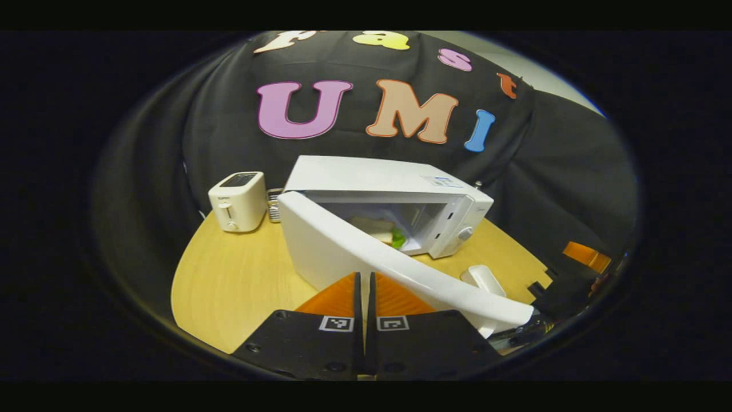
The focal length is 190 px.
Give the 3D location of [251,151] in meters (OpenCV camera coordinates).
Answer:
(-0.409, -0.229, 0.524)

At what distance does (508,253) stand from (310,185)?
0.688 m

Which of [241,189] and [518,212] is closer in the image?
[241,189]

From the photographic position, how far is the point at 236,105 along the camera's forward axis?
16.38 inches

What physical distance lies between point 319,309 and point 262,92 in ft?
2.303

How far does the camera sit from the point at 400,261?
148 mm

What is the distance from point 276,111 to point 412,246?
25.26 inches

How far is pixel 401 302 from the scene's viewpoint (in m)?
0.096

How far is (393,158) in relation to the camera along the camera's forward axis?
0.646 meters

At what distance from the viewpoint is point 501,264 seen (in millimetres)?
445

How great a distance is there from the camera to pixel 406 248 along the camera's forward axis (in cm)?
43.9

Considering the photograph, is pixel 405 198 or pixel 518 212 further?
pixel 518 212

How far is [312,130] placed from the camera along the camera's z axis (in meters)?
0.539

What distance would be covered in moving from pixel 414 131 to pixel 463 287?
62.3cm

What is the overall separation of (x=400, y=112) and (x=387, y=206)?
37.7 centimetres

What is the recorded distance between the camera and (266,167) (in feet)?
1.868

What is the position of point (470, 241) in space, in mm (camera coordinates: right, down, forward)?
(366, 132, 563)

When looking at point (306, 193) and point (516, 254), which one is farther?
point (516, 254)

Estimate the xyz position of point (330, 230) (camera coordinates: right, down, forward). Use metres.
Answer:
(-0.036, 0.025, 0.176)

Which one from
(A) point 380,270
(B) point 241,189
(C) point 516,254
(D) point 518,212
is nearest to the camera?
(A) point 380,270

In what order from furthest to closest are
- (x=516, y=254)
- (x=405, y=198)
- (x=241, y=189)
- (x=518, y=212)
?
(x=518, y=212) → (x=516, y=254) → (x=241, y=189) → (x=405, y=198)

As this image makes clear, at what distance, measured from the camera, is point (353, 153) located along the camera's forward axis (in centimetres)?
60.8

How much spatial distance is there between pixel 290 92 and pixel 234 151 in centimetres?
30.8
